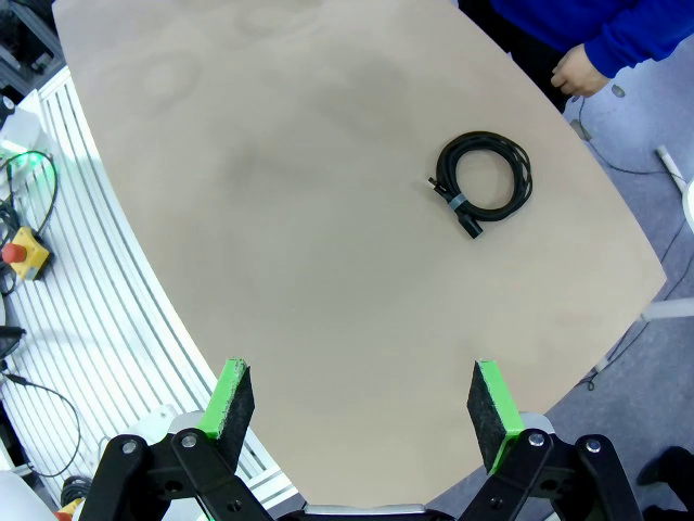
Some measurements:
In camera coordinates, the spot at pixel (x=157, y=344) has a depth of 0.599 meters.
Looking through the camera, the spot at pixel (x=611, y=284) is about 0.460 meters away.
Judging by eye, the spot at pixel (x=175, y=26) is 0.525 meters from the camera.
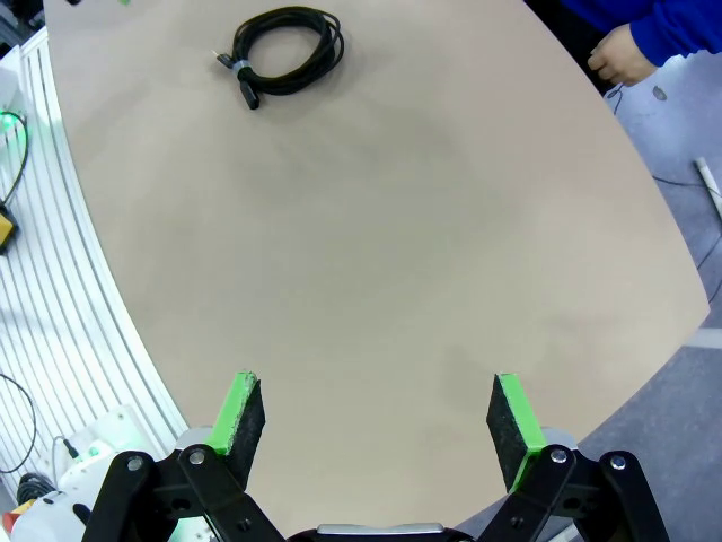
In camera coordinates, the spot at pixel (x=379, y=288) has a depth of 0.389 meters.
Looking through the camera, the spot at pixel (x=529, y=448) is about 0.093 meters away.
Judging by eye, the spot at pixel (x=422, y=44) is 0.411 meters from the camera.
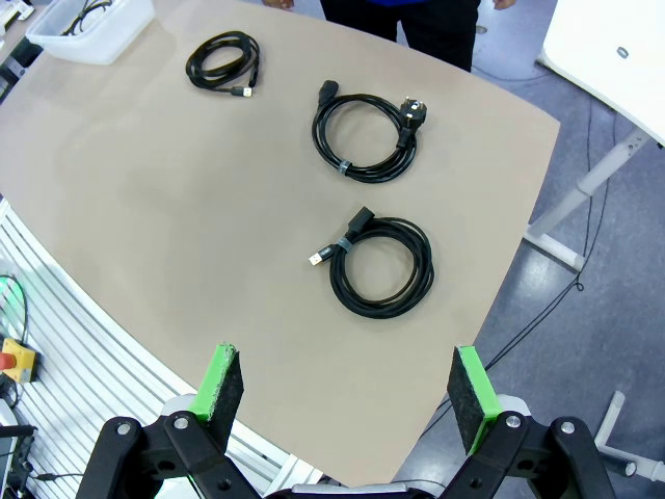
In camera coordinates, the spot at pixel (x=560, y=281) has a depth of 1.278 meters.
Looking through the camera, the spot at pixel (x=397, y=319) is about 0.438 meters away.
Judging by eye, the spot at pixel (x=182, y=204) is 0.504 meters from the camera.
